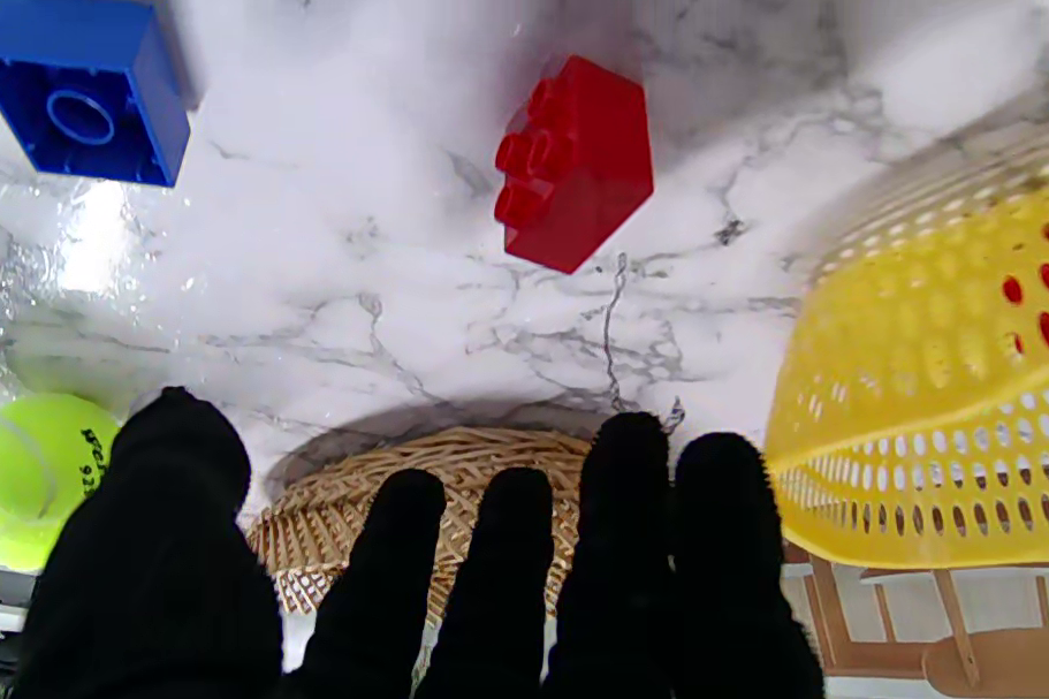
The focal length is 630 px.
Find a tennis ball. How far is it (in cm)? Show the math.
Location: (40, 447)
Endpoints: (10, 514), (69, 395)
Size in pixels = sqrt((69 - 10)**2 + (514 - 395)**2) = 133 px
Real size ~ 5.9 cm
Distance from the camera = focal length * real size / size in pixels = 630 * 5.9 / 133 = 27.9 cm
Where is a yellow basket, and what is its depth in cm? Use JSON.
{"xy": [982, 441], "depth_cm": 24.2}
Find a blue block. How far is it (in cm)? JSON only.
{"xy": [66, 52], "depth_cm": 11.8}
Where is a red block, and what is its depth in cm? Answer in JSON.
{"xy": [572, 159], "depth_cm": 12.6}
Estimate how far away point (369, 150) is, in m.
0.163
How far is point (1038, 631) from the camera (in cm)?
51.9
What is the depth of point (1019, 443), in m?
0.235
